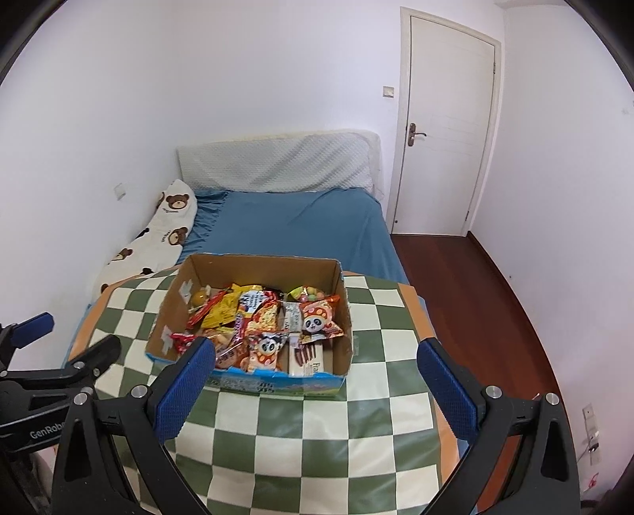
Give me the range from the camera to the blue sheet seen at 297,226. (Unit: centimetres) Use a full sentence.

The scene depth at the blue sheet seen at 297,226 is 140 centimetres.

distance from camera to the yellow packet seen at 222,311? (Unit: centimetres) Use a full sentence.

The camera sees the yellow packet seen at 222,311 at a depth of 44 centimetres.

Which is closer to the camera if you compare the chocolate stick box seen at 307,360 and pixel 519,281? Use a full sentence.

Out of the chocolate stick box seen at 307,360 and pixel 519,281, closest to the camera is the chocolate stick box seen at 307,360.

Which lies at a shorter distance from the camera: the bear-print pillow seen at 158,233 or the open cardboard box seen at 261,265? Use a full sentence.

For the bear-print pillow seen at 158,233 versus the open cardboard box seen at 261,265, closer to the camera is the open cardboard box.

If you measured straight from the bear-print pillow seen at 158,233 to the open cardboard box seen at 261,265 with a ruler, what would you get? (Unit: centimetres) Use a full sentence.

The actual distance between the bear-print pillow seen at 158,233 and the open cardboard box seen at 261,265 is close to 113 centimetres.

